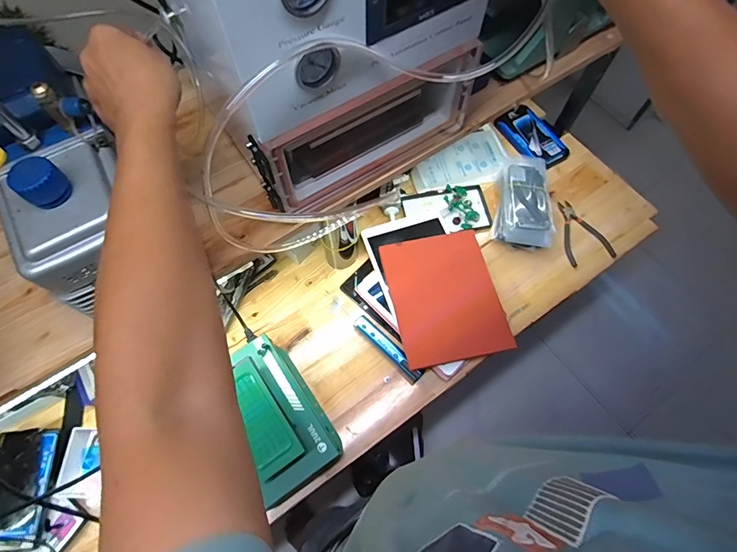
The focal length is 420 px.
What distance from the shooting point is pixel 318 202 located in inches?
20.96

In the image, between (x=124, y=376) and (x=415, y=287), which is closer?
(x=124, y=376)

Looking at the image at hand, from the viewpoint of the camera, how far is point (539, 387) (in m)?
1.322

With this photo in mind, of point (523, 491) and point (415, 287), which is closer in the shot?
point (523, 491)

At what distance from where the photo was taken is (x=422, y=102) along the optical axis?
54.6cm

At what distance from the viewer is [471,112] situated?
601mm

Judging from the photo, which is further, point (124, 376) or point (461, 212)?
point (461, 212)

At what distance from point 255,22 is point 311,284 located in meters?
0.549

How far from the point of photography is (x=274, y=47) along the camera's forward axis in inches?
13.14

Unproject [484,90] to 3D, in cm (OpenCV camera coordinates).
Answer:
(17.4, -27.9, 62.2)

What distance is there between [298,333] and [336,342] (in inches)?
2.89

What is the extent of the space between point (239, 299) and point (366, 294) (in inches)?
9.48

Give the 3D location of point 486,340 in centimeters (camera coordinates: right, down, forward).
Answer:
(20.8, 11.4, 73.2)

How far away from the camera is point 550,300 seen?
2.598 ft

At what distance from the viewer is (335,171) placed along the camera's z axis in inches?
21.10

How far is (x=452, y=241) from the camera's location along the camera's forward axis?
0.807m

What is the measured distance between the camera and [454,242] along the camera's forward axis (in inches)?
31.66

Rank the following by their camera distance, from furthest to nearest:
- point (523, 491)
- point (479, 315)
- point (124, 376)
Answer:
1. point (479, 315)
2. point (523, 491)
3. point (124, 376)

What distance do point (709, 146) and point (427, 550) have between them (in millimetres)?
347

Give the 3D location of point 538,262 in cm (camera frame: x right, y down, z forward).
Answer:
(33.8, -2.7, 82.4)

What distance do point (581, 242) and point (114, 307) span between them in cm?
83.3

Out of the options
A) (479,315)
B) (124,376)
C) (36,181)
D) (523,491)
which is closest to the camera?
(124,376)

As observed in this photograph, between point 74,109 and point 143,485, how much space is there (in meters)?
0.333
